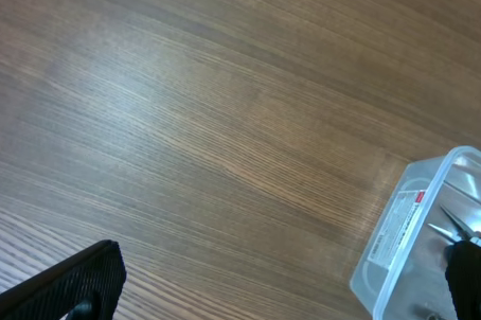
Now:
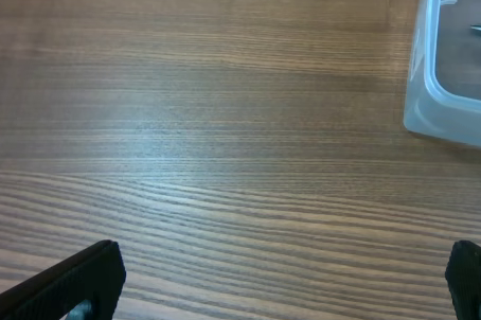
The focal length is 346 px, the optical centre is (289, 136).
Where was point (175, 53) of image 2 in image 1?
[181, 140]
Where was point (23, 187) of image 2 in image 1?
[0, 223]
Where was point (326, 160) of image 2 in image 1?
[276, 289]
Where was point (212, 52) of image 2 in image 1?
[215, 153]
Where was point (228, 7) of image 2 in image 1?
[244, 112]
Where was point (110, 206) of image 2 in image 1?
hidden
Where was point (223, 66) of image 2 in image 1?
[220, 171]
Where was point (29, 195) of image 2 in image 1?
[3, 233]
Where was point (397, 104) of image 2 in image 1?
[350, 259]
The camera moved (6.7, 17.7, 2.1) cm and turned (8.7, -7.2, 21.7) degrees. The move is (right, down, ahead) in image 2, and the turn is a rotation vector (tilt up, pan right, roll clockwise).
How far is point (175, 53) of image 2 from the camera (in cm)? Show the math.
Same point in image 1: (181, 140)
Lens distortion: small
Without the rotation = (181, 140) rotated by (-8.7, 7.2, -21.7) degrees = (243, 223)
Disparity in y = 223 − 53 = 170 px
Pixels from centre = 223 − 136 = 87 px
Depth = (focal length × move down − pixels from centre × move ahead) ÷ disparity = (346 × 17.7 − 87 × 2.1) ÷ 170 = (6124.2 − 182.7) ÷ 170 = 5941.5 ÷ 170 = 35.0 cm
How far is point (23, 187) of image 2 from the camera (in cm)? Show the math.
Same point in image 1: (0, 223)
Lens distortion: too large to triangulate
Depth by eye ≈ 31.5 cm
